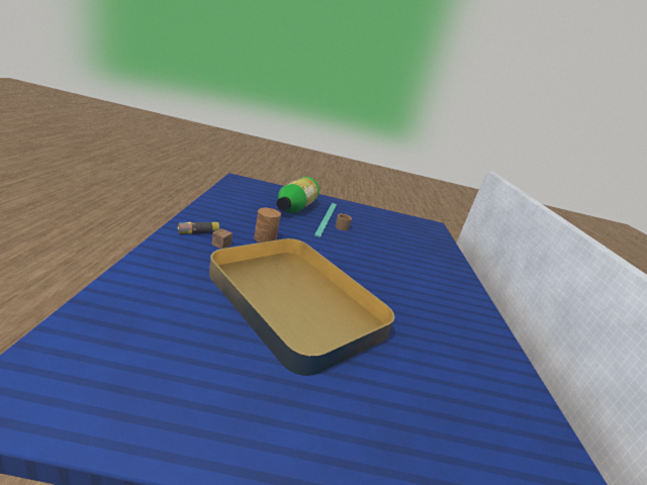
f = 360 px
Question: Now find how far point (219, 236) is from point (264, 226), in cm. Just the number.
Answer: 8

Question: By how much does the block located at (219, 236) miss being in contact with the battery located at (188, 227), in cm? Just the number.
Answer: 2

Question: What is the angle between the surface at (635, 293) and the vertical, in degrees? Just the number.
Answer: 0

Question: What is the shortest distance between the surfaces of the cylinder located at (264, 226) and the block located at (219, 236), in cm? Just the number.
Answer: 5

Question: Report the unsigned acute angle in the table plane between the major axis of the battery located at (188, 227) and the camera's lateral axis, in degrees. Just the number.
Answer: 29

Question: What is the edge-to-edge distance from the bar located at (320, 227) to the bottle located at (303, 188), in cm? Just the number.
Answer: 4

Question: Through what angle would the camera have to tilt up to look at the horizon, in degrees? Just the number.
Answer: 25

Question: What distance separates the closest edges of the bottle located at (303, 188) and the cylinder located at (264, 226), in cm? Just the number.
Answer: 9

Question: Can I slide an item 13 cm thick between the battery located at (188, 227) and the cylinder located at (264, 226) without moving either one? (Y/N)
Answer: N

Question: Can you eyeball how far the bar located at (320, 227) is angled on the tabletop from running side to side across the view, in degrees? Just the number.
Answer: 79

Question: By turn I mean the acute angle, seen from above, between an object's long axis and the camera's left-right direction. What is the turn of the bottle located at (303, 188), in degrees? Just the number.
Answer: 70

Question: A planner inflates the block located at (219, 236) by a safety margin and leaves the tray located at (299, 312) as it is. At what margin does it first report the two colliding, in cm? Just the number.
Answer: 5

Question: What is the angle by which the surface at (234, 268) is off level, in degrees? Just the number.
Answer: 1

